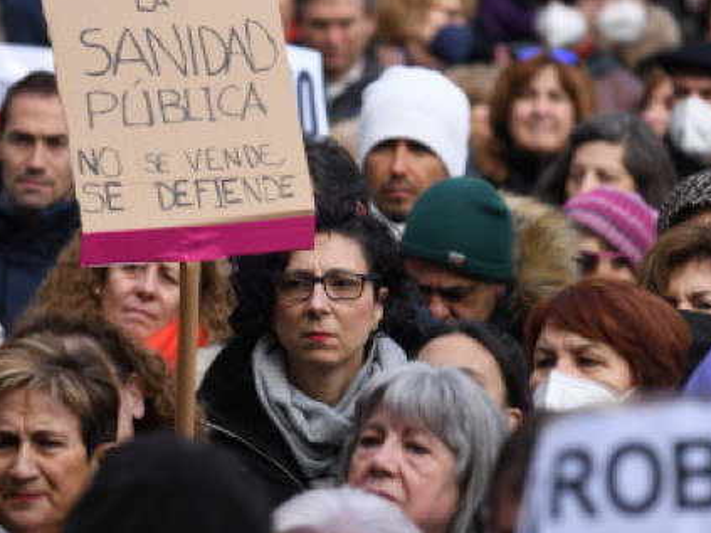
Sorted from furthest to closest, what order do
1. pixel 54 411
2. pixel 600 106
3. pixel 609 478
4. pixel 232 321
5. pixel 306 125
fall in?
pixel 600 106
pixel 306 125
pixel 232 321
pixel 54 411
pixel 609 478

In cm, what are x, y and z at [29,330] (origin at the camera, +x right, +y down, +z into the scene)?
(-76, 15, 1307)

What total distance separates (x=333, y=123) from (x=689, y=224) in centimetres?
663

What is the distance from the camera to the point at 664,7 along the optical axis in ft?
92.9

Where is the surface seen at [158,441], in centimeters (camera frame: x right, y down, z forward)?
(-31, 28, 880)

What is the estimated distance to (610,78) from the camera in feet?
80.9

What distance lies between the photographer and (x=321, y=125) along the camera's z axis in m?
19.2

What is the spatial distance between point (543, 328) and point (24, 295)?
3563 millimetres

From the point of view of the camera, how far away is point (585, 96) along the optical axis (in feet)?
68.7

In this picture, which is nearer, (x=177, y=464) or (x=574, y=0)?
(x=177, y=464)

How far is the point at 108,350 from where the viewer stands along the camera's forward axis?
1307 cm

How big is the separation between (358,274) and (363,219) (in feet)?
1.18

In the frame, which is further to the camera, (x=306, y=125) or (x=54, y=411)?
(x=306, y=125)

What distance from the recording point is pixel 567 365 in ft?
44.4

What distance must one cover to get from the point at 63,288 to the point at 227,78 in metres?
2.22

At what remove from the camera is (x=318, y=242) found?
46.6 ft

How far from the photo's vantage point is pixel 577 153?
761 inches

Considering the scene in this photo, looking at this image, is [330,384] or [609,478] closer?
[609,478]

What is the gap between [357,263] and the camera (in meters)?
14.2

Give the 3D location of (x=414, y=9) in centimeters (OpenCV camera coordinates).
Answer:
(25, -111, 2422)

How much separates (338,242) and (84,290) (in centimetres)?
140

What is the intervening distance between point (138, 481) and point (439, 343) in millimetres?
5275

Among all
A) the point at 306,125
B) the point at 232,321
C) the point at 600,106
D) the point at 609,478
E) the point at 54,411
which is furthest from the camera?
the point at 600,106
